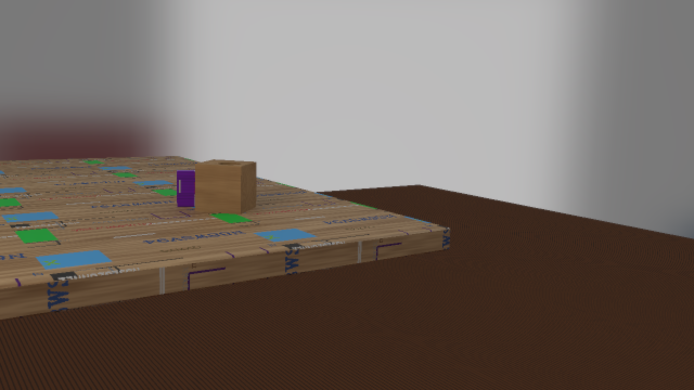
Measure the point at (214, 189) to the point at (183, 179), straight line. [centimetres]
6.0 cm
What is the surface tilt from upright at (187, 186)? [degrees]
0°
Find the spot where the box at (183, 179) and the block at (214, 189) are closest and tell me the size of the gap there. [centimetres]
1.1 cm
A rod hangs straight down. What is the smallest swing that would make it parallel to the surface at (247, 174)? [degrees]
0°
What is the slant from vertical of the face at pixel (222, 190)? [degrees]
0°
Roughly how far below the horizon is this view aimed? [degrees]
9°
